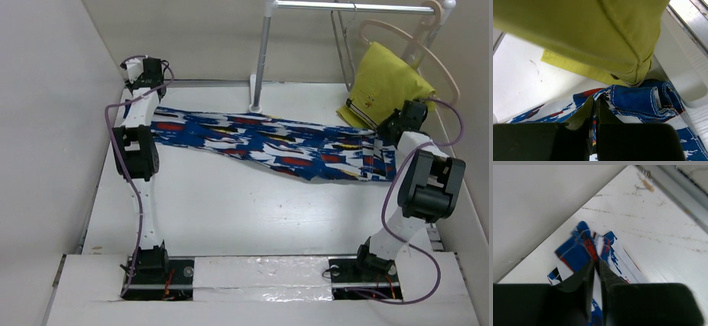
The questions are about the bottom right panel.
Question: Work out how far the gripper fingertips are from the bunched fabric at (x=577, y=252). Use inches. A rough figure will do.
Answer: 2 in

